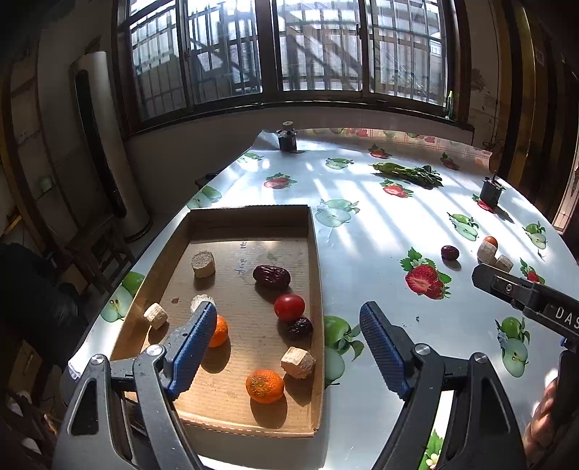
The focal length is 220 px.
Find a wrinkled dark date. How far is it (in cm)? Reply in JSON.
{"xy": [271, 276], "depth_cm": 25.1}
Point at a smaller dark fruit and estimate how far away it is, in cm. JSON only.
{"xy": [299, 328], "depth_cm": 20.7}
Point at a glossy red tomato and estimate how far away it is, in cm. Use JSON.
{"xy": [288, 307], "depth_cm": 21.5}
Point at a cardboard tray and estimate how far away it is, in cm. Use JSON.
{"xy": [314, 253], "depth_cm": 27.0}
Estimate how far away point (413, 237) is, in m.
0.322
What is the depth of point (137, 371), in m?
0.056
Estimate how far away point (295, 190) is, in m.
0.459
